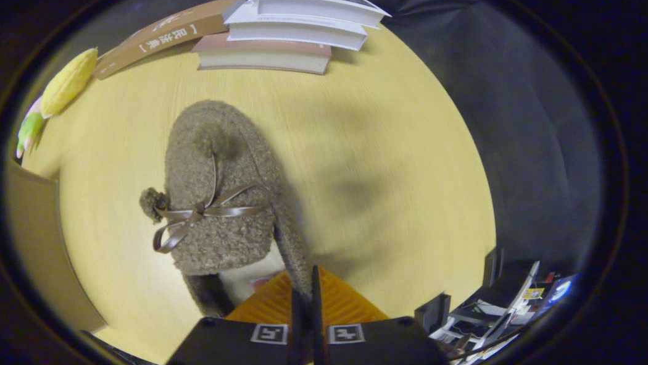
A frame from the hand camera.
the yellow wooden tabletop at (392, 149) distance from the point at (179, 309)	31 cm
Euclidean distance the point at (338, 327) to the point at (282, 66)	28 cm
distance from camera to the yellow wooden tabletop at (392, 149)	23 cm
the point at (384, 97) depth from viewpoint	25 cm
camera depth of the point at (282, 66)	21 cm
